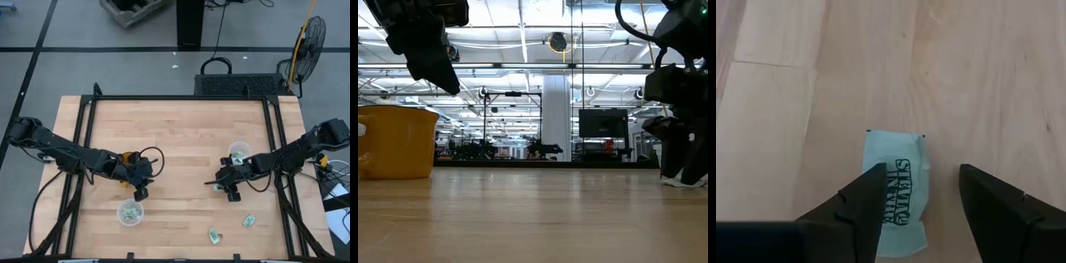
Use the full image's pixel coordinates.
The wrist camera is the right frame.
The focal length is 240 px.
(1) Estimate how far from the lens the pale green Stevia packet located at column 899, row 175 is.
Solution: I'd say 10.1 centimeters.
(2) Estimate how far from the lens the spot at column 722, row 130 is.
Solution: I'd say 11.2 centimeters.
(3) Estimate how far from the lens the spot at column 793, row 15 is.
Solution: I'd say 11.6 centimeters.
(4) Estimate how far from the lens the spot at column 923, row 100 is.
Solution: I'd say 10.6 centimeters.
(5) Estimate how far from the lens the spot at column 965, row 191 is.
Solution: I'd say 9.6 centimeters.
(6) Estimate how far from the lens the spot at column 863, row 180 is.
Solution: I'd say 8.6 centimeters.
